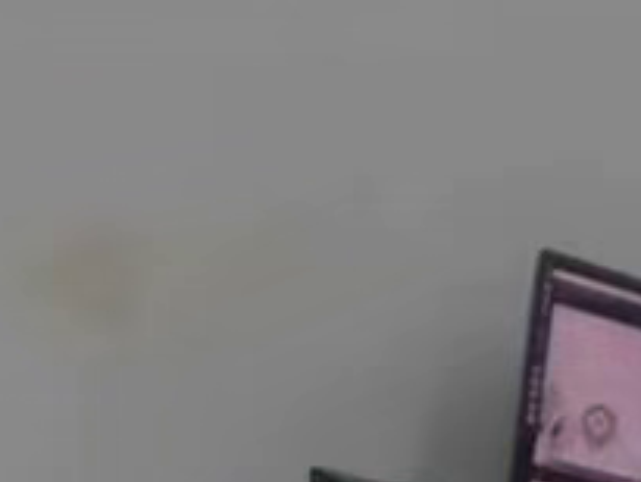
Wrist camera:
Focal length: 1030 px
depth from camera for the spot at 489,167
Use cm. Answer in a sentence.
The spot at 489,167 is at a depth of 91.3 centimetres.
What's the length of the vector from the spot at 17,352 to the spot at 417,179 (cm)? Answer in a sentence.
Between the spot at 17,352 and the spot at 417,179, the distance is 35.6 centimetres.
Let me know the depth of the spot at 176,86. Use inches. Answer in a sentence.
Relative to the camera, the spot at 176,86 sits at a depth of 31.0 inches.
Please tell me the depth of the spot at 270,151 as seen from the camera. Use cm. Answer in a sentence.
In camera coordinates, the spot at 270,151 has a depth of 82.0 centimetres.
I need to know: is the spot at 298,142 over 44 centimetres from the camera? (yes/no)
yes
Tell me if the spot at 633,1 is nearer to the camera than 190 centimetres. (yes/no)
yes
